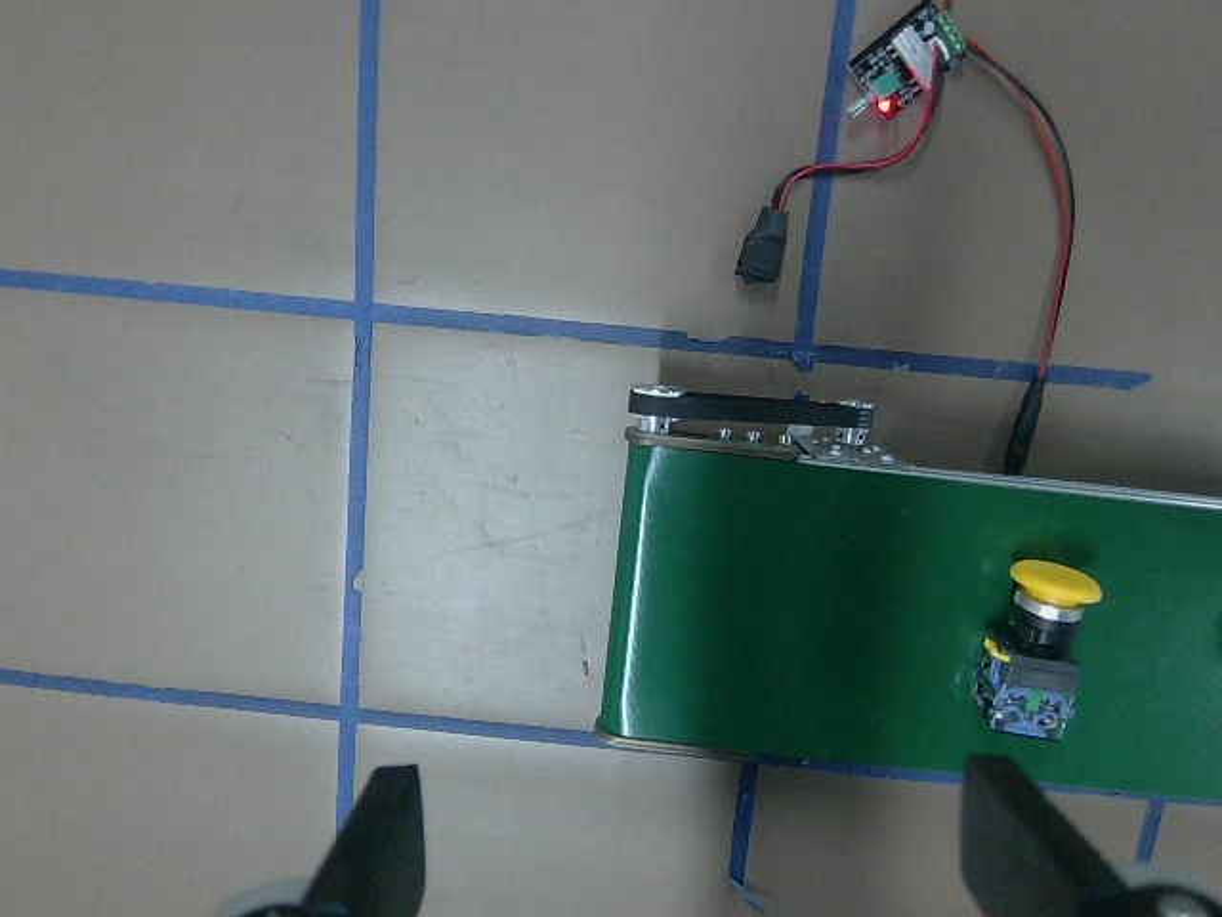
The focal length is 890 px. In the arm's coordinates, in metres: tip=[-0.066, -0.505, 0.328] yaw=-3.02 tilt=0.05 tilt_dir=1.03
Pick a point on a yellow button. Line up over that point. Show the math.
Yellow button: pixel (1054, 583)
Where the gripper would land: (663, 499)
Gap right in the picture: about 0.179 m
Gap up in the picture: about -0.039 m
Picture right, in the arm's axes = (cos(yaw), sin(yaw)) = (cos(-3.02), sin(-3.02)) = (-0.993, -0.121)
Picture up, in the arm's axes = (-sin(yaw), cos(yaw)) = (0.121, -0.993)
Move = gap right * picture right + gap up * picture up = 0.179 * (-0.993, -0.121) + (-0.039) * (0.121, -0.993) = (-0.182, 0.017) m
New position = tip + move = (-0.066, -0.505) + (-0.182, 0.017) = (-0.248, -0.488) m
Distance to move = sqrt((-0.182)^2 + 0.017^2) = 0.183 m
Already lined up (within 0.02 m)? 0.183 >= 0.02, so no
